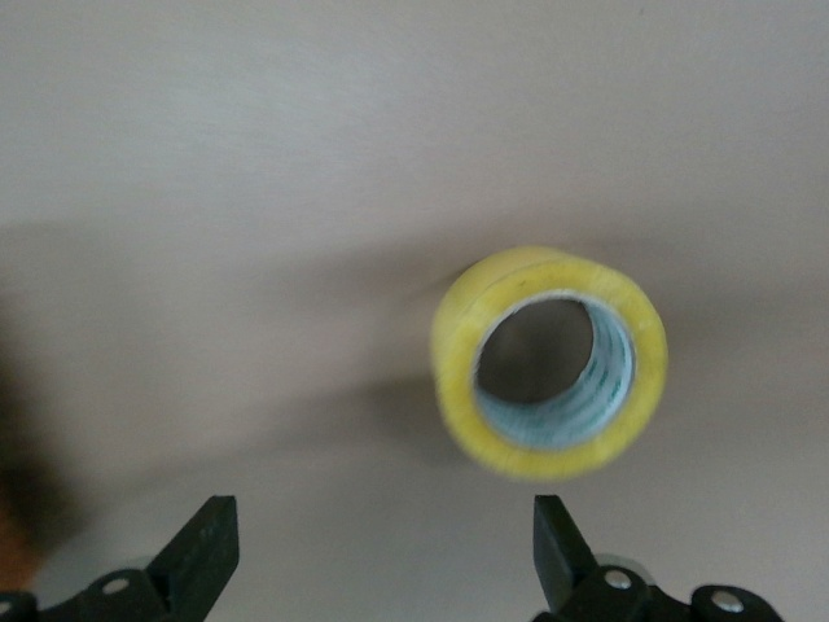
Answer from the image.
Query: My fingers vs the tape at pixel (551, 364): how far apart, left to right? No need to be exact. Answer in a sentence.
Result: My estimate is 8 cm to the right.
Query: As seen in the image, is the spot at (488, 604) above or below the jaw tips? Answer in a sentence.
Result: In the image, the spot at (488, 604) is below the jaw tips.
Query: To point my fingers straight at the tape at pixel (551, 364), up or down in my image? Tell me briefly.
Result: Up in the wrist-cam view.
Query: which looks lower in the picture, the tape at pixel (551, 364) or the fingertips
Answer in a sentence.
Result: The fingertips are lower in the picture.
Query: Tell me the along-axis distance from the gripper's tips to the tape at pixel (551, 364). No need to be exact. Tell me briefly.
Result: Roughly 12 cm ahead of the tips.
